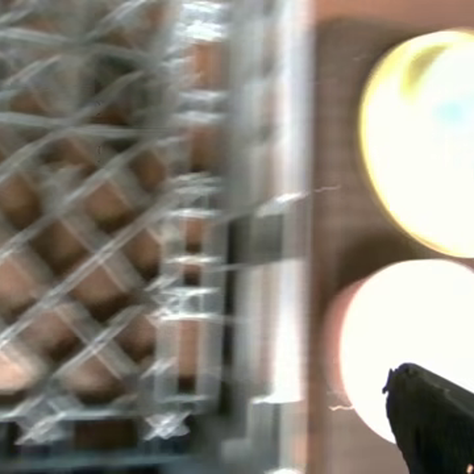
Where's the rack @ (23, 198) relative to the claw, left or right? Tell me briefly.
=> My answer: left.
In this picture, how far from the camera is the pinkish-white bowl @ (423, 344)? Tell me briefly.
=> About 28.5 centimeters.
Could you tell me how far to the left or right the pinkish-white bowl @ (423, 344) is from the fingers? Tell me briefly.
=> From here, 16.2 centimeters right.
How far in the gripper's pointing direction does the rack @ (23, 198) lie beyond the fingertips? Tell me briefly.
=> Around 18.5 centimeters forward.
